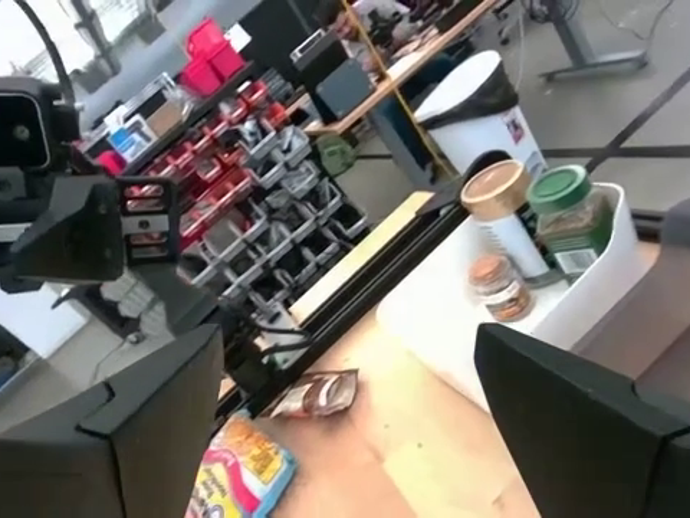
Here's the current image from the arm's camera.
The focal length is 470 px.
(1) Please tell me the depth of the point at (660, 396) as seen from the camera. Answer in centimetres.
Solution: 7.3 centimetres
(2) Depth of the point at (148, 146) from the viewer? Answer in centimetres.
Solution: 200.8 centimetres
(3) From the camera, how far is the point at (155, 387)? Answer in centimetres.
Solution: 6.9 centimetres
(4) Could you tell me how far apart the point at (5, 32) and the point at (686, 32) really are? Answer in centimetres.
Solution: 435.0 centimetres
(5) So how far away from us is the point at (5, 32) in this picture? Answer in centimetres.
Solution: 322.7 centimetres
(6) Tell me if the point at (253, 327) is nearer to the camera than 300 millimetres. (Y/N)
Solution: N
